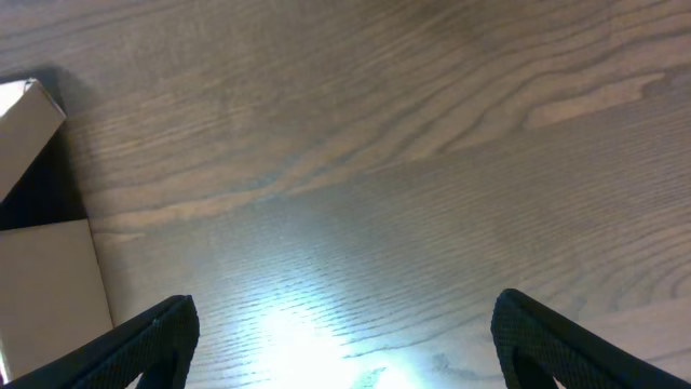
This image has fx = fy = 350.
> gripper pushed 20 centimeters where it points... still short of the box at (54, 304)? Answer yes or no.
no
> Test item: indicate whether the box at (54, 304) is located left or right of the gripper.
left
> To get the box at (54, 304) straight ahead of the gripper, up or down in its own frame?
down
